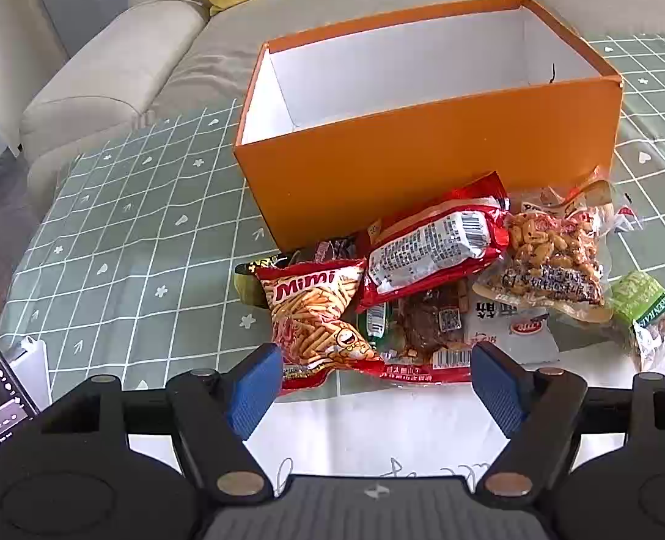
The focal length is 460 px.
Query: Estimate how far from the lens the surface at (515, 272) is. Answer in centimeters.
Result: approx. 26.9 centimeters
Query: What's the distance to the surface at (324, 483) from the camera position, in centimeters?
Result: approx. 6.3 centimeters
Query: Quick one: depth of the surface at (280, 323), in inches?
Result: approx. 11.4 inches
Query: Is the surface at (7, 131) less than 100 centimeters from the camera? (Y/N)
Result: N
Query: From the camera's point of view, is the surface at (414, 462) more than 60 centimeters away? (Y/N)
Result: N
